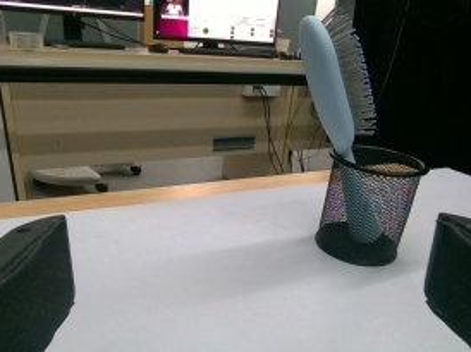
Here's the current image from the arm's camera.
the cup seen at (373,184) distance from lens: 32.8 centimetres
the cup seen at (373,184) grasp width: 7.6 centimetres
